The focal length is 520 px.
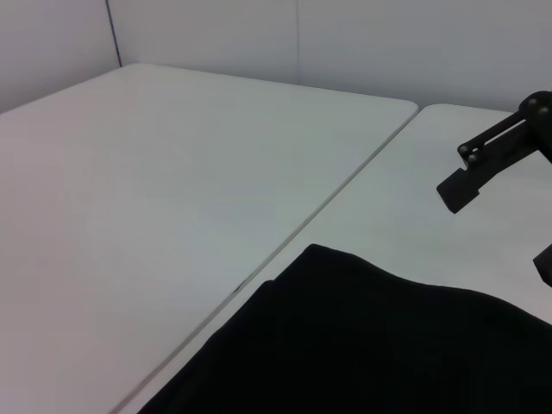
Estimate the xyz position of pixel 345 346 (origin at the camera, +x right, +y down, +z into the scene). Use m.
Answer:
(0.052, 0.094, 0.363)

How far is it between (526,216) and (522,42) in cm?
30.8

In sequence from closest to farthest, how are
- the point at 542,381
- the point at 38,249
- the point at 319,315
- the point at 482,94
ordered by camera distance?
1. the point at 542,381
2. the point at 319,315
3. the point at 38,249
4. the point at 482,94

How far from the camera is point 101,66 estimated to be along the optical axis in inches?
39.16

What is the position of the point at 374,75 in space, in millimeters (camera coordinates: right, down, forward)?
(161, -209, 814)

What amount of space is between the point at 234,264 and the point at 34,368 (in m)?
0.175

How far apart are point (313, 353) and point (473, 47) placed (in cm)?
54.7

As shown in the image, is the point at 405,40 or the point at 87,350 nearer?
the point at 87,350

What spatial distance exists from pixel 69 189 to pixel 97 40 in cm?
47.8

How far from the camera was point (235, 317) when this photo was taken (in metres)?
0.396

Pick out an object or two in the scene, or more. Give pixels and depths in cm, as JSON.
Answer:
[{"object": "shirt", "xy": [361, 344], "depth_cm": 36.4}]

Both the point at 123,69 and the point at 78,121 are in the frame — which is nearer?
the point at 78,121

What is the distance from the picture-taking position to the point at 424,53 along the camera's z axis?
762 millimetres

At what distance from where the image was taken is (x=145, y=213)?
21.63 inches

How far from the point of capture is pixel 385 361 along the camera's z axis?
35.0 cm

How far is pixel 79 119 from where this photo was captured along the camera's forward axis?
2.583ft

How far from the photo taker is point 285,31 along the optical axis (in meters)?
0.848

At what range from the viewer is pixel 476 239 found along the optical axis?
0.481 meters
